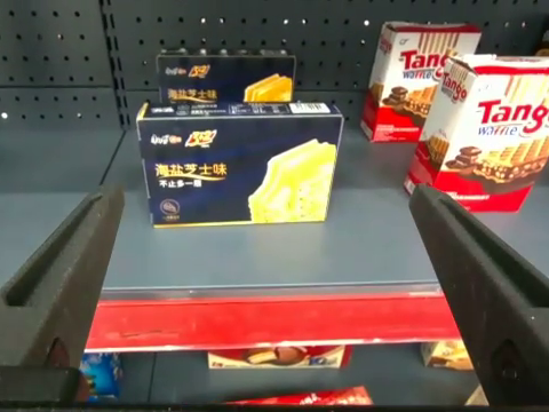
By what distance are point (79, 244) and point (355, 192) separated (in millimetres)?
321

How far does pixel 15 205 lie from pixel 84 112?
17.1 centimetres

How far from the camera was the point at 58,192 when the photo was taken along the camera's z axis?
13.99 inches

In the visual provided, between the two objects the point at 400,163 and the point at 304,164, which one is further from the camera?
the point at 400,163

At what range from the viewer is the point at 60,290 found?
0.078 meters

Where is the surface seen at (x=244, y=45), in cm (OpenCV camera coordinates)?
(-3.8, -19.3, 44.8)

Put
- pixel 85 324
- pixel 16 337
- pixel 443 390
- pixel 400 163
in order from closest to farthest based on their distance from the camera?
pixel 16 337 < pixel 85 324 < pixel 400 163 < pixel 443 390

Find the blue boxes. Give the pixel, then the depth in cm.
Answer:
(239,160), 29.6 cm

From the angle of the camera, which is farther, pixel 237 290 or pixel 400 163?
pixel 400 163

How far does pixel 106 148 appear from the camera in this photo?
1.410ft

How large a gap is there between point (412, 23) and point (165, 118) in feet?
1.105

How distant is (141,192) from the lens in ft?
1.192

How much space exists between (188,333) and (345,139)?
0.313 metres

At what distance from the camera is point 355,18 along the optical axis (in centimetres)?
45.2

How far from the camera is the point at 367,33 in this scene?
0.462 m

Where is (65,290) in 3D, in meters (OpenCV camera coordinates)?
(-0.047, 0.019, 0.080)

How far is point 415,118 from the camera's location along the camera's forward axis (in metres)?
0.464

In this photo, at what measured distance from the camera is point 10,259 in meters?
0.281
